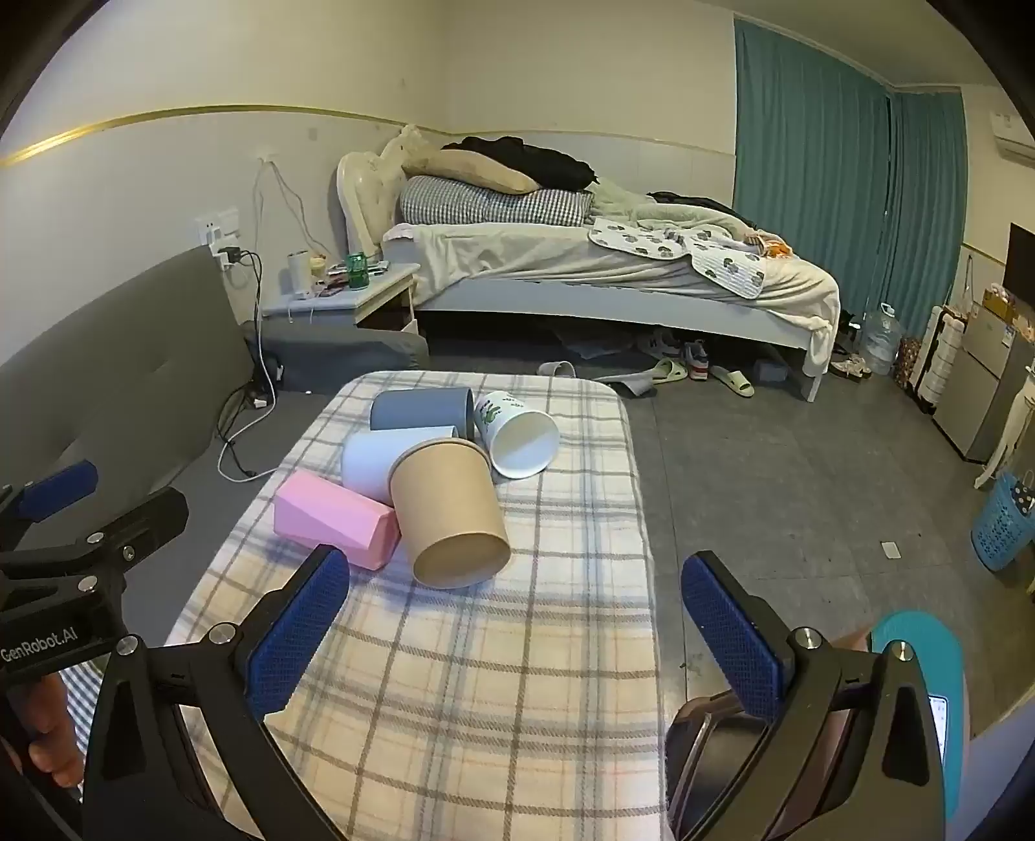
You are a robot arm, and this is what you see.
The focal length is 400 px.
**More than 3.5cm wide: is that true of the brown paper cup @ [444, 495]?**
Yep

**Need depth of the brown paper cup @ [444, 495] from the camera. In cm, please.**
27.5cm

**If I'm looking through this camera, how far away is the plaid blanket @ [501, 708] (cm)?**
21.5cm

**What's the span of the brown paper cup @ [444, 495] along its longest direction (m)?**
0.113m

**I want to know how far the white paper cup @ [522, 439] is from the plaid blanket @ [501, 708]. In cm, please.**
24.2cm

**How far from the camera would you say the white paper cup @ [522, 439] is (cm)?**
38.5cm

